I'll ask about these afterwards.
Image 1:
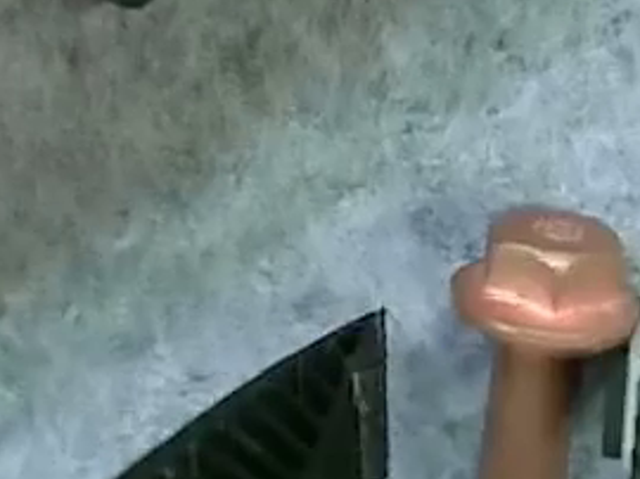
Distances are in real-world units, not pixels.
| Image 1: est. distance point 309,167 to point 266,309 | 1.8 cm |
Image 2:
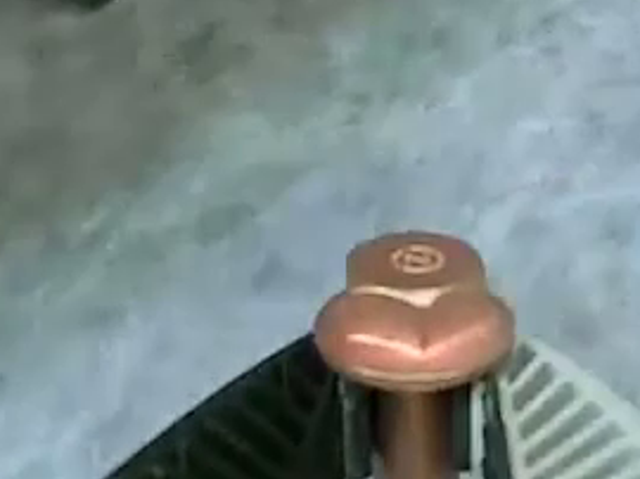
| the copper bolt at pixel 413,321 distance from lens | 10.7 cm |
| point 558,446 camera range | 10.1 cm |
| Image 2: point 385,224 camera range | 13.3 cm |
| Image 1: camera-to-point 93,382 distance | 13.5 cm |
